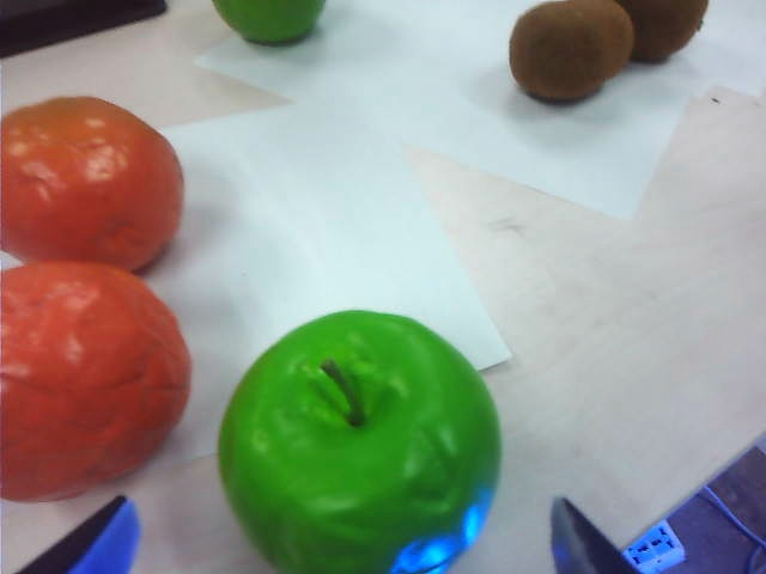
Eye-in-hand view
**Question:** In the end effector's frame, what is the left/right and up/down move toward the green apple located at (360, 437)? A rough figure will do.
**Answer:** 1mm right, 20mm down.

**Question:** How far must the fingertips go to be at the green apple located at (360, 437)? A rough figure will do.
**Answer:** Roughly 42mm.

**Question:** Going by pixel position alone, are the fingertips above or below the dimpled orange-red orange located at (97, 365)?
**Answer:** Below.

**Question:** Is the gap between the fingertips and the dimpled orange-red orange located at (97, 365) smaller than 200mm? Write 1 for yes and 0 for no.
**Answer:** 1

